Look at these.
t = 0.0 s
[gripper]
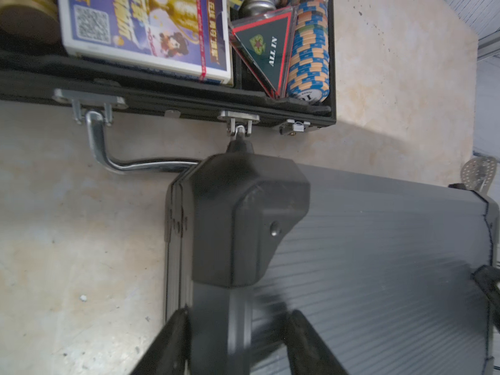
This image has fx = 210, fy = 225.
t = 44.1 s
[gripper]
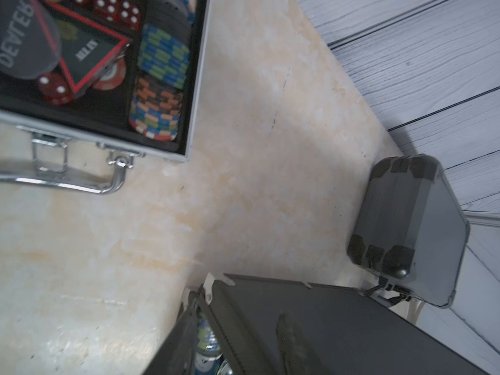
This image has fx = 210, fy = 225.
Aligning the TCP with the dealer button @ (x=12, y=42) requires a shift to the left.
